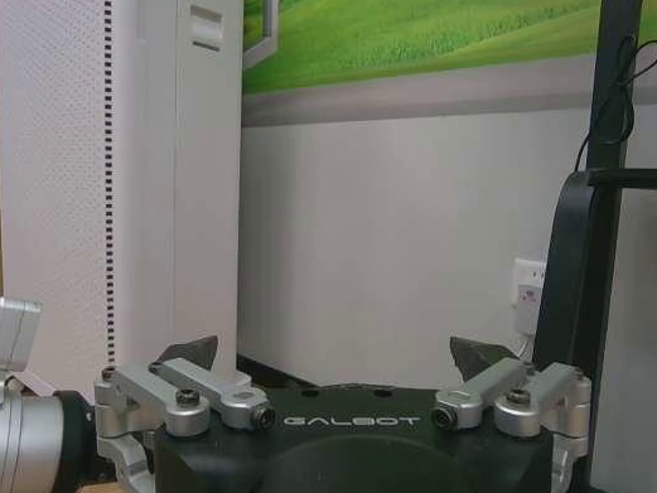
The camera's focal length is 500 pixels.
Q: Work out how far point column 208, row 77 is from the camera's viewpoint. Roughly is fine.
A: About 92 cm
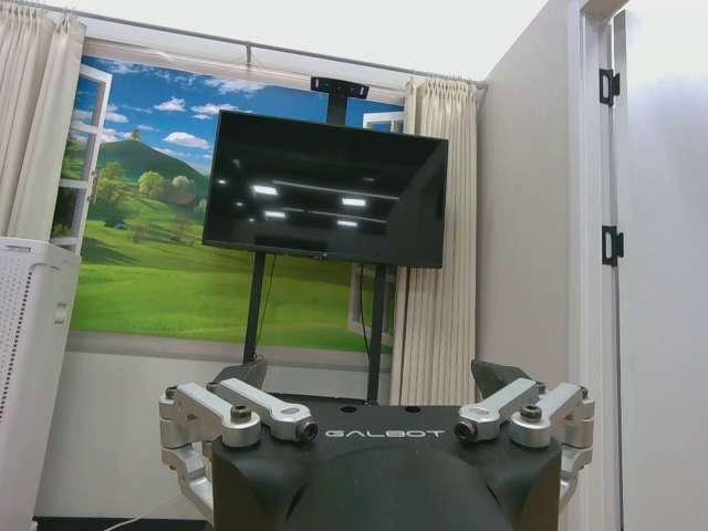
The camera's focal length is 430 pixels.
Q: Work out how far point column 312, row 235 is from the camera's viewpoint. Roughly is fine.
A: About 170 cm
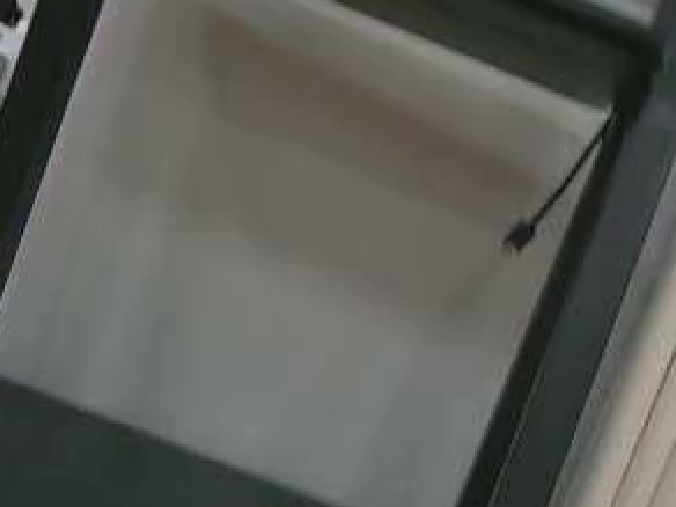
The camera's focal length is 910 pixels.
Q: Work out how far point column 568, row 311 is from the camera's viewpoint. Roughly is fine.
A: About 66 cm
